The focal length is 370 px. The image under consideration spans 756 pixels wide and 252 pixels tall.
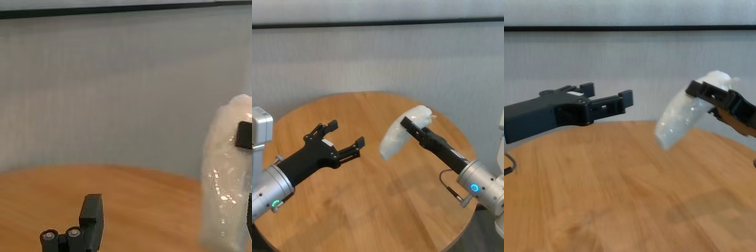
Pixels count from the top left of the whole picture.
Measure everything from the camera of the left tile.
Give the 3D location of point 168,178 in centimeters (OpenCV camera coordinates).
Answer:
(6.9, 8.2, 59.8)

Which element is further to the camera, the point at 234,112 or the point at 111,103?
the point at 111,103

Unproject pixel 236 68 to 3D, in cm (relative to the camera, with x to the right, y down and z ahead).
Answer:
(32.5, -16.8, 106.9)

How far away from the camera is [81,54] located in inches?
25.29

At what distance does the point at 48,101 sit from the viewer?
0.627 meters

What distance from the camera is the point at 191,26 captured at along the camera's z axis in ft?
2.765

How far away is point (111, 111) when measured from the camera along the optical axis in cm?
74.8

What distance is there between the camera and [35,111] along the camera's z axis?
2.025 feet

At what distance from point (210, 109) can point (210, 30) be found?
23.4cm

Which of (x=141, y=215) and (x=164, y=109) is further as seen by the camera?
(x=164, y=109)

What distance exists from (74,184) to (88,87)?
19.1cm

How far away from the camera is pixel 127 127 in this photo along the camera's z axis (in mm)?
799

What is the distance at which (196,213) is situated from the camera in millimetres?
521

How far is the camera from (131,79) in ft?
2.487

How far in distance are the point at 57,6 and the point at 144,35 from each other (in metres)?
0.227

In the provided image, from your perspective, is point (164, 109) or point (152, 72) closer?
point (152, 72)

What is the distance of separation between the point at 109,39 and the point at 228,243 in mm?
491
